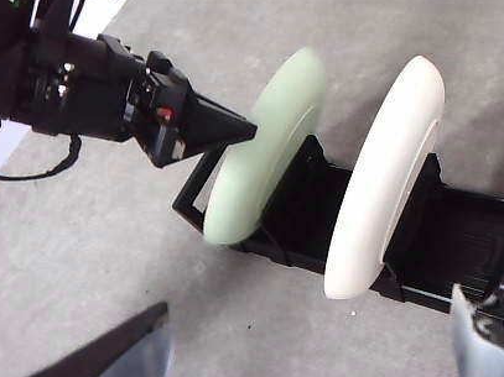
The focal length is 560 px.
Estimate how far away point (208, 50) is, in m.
0.802
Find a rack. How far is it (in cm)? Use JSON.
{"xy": [455, 241], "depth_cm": 49.1}
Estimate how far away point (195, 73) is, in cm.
78.6
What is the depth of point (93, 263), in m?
0.665
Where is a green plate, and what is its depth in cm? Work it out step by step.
Position in the image: (270, 150)
Edge pixels: (210, 242), (319, 56)
Size in pixels = √((319 - 210)² + (242 - 56)²) = 216 px
Actual size ≈ 18.1 cm
Depth = focal length × actual size / size in pixels = 560 × 18.1 / 216 = 46.9 cm
